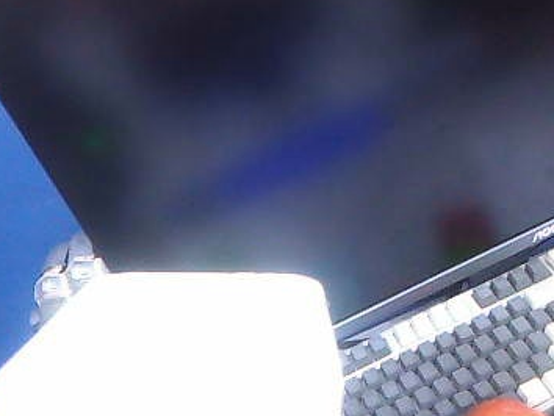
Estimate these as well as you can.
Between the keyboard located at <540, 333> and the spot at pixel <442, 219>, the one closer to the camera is the spot at pixel <442, 219>.
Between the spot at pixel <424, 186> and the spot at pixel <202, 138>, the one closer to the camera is the spot at pixel <202, 138>.
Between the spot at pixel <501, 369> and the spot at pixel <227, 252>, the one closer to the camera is the spot at pixel <227, 252>.
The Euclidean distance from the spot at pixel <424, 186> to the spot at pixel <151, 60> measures 221 mm.
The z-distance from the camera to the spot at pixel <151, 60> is 400 mm.
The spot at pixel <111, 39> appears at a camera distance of 388 mm.
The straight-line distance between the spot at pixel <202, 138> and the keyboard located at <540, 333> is 392 mm.
